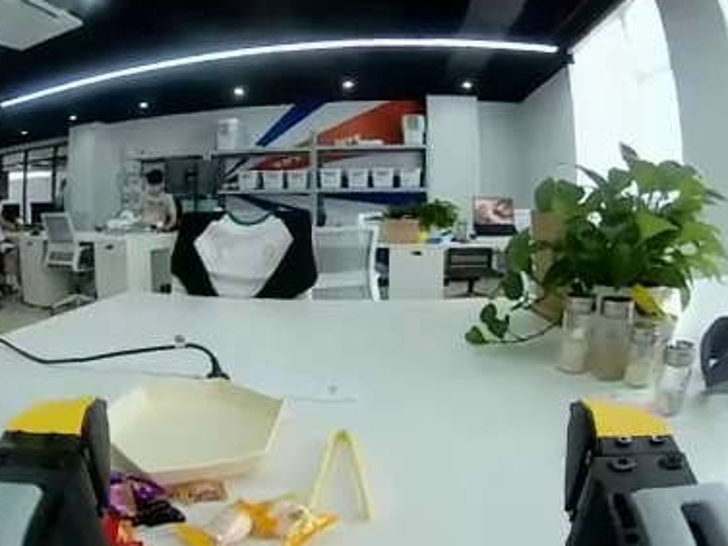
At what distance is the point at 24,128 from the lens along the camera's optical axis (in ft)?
14.093

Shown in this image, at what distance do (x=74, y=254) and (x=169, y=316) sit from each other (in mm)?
2957

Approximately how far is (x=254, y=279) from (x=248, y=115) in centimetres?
455.4

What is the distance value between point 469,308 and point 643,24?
9.083 feet

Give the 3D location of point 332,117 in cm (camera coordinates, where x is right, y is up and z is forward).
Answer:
(-40.5, 201.8, 499.8)

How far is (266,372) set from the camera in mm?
614

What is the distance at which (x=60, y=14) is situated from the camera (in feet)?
6.119

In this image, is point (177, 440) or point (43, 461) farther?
point (177, 440)

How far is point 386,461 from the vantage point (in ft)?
1.273

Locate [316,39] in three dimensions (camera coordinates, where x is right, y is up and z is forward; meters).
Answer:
(-0.427, 2.176, 3.345)

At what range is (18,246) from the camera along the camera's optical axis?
3051 millimetres

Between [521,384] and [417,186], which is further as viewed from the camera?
[417,186]

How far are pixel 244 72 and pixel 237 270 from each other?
3993mm

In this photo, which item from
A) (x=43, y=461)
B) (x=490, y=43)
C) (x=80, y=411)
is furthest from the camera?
(x=490, y=43)

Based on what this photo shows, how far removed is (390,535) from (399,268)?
2548 mm

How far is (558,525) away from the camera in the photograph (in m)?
0.264

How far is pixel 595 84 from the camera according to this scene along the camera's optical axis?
2.944 metres

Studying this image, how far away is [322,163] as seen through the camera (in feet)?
16.134

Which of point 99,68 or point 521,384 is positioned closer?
point 521,384

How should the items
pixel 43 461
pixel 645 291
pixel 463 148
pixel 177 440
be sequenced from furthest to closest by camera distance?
pixel 463 148, pixel 645 291, pixel 177 440, pixel 43 461

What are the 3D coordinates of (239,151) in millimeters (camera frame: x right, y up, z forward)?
(-1600, 1534, 4876)

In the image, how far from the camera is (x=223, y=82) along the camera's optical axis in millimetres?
4477

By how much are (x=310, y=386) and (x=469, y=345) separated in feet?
1.049
